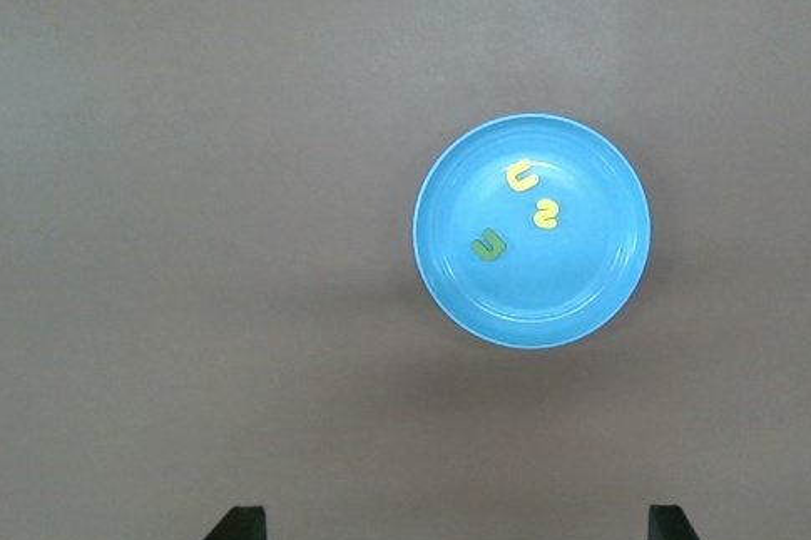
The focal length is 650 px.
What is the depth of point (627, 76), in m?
0.536
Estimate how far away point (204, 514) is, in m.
0.618
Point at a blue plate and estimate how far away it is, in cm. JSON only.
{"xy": [530, 218], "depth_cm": 55.3}
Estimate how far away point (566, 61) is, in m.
0.534
